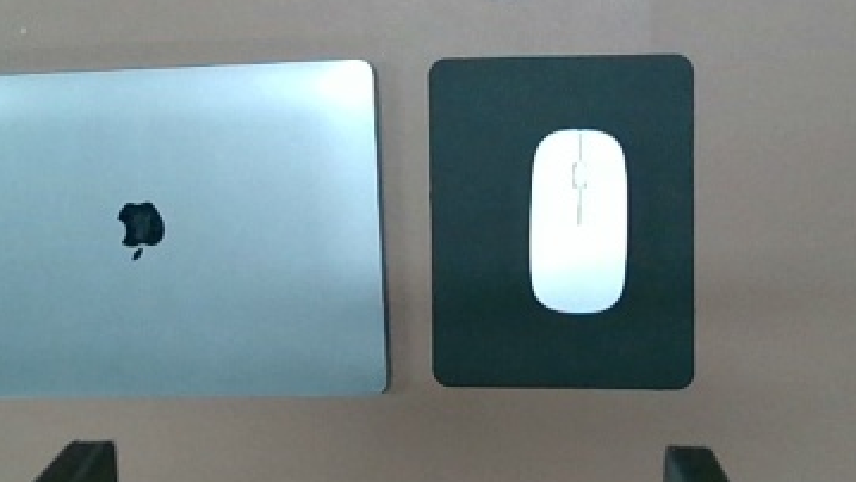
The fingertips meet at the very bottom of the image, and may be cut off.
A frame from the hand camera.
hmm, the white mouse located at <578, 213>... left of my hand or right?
Should be right.
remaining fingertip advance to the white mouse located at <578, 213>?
Approx. 0.408 m.
